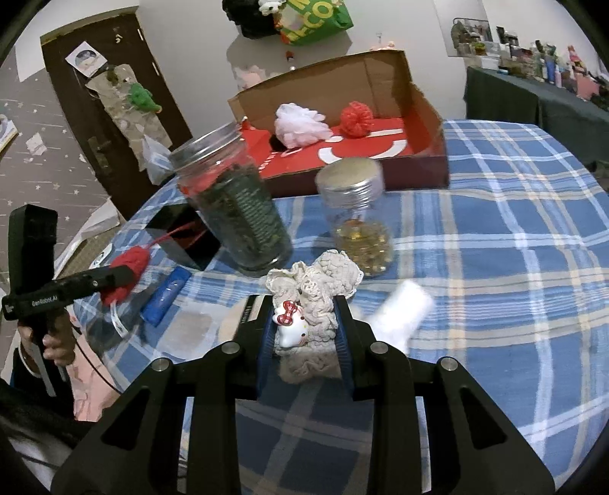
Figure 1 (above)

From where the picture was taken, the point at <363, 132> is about 13.7 inches away.
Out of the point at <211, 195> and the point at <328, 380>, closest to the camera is the point at <328, 380>.
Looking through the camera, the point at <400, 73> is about 12.4 inches away.
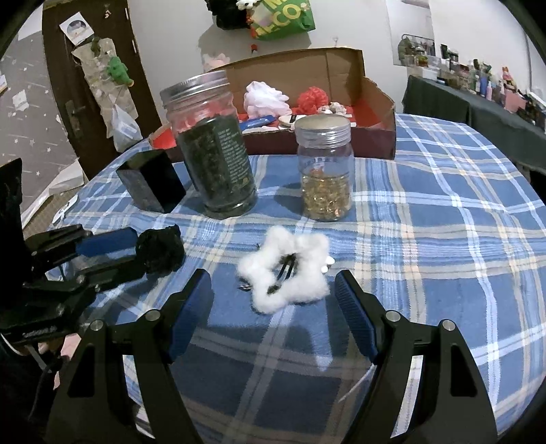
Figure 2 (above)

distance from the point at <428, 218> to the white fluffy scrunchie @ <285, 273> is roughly 5.2 inches
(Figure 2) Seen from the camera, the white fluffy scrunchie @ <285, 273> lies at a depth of 5.2 inches.
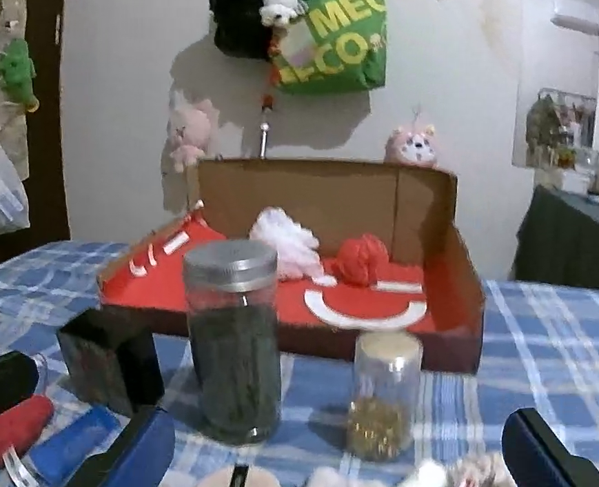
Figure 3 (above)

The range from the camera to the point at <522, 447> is 3.4 inches.
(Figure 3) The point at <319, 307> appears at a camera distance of 17.6 inches.
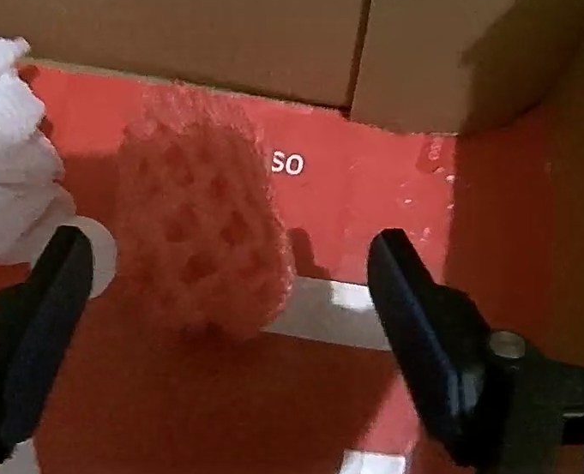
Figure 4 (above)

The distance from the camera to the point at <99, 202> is 7.2 inches.
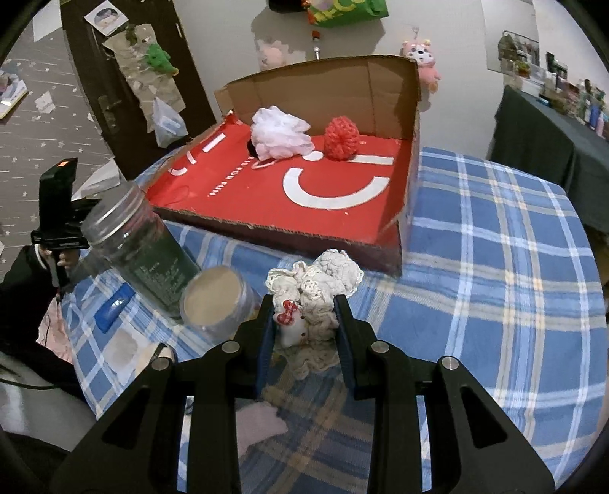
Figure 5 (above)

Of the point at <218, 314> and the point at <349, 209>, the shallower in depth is the point at <218, 314>.
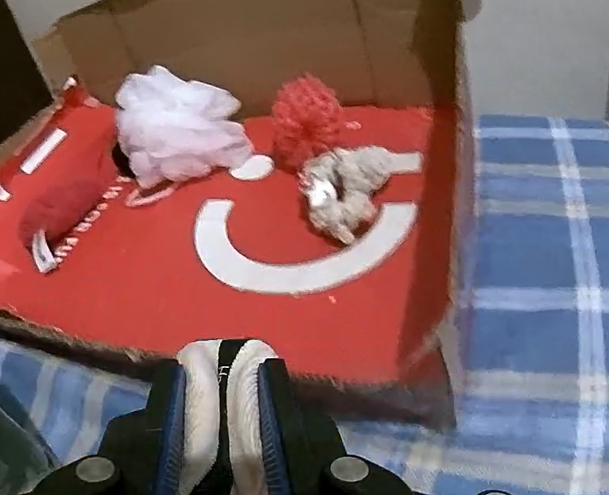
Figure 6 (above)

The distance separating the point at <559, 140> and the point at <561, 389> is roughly 7.5 inches.
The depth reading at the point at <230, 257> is 11.0 inches.
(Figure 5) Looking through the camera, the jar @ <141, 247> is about 5.3 inches away.
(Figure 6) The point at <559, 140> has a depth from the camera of 11.9 inches.
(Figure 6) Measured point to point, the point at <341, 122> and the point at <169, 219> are 5.2 inches apart.
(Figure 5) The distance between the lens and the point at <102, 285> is 10.2 inches.
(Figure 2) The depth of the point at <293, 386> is 3.3 inches.
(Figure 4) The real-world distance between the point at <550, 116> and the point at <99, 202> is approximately 6.3 inches.
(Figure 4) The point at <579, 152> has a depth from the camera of 5.4 inches.
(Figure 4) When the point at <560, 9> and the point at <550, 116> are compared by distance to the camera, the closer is the point at <560, 9>.
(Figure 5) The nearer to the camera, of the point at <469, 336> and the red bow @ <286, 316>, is the red bow @ <286, 316>.
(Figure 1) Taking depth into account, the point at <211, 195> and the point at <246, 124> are 15.3 inches apart.
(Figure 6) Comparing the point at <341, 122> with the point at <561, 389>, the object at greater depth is the point at <341, 122>.
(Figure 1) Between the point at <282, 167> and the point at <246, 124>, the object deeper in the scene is the point at <246, 124>.
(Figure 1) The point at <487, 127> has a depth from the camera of 10.8 inches.
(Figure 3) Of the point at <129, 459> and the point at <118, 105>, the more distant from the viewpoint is the point at <118, 105>.
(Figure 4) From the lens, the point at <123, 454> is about 6.1 inches away.
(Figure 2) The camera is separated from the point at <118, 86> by 37.3 inches.
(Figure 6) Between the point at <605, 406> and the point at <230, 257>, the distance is 8.3 inches.
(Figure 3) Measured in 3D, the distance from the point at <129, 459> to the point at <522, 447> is 3.7 inches.
